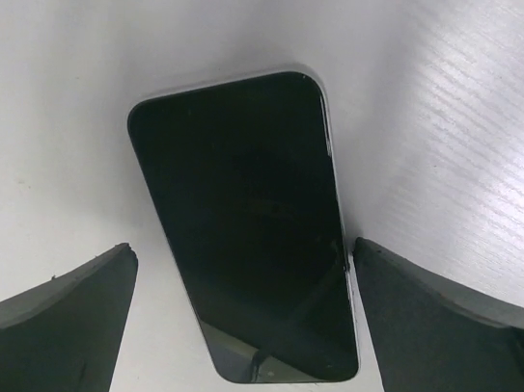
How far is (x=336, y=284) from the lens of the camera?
15.4 centimetres

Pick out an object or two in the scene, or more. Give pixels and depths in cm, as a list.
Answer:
- dark phone (247, 228): 14.7 cm

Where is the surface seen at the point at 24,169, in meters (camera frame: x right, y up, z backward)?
(-0.101, 0.011, -0.155)

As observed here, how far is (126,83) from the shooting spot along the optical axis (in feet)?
0.433

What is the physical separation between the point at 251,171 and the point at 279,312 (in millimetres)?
68

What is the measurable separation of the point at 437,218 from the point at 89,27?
14.0cm

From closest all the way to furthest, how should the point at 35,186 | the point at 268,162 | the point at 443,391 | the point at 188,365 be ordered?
the point at 443,391 < the point at 268,162 < the point at 35,186 < the point at 188,365

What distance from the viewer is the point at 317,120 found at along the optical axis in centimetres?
12.3

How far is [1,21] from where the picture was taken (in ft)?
0.416

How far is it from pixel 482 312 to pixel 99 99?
0.438 ft

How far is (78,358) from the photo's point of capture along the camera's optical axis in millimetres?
95

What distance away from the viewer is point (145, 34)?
0.404 ft

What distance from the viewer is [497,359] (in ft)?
0.213

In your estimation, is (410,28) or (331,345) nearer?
(410,28)

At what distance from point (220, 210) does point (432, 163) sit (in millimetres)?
78

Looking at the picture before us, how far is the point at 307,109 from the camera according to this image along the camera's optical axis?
122 mm

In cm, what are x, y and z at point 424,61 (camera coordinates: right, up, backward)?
(4.9, 4.1, -11.7)

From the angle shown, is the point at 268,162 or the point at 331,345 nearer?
the point at 268,162
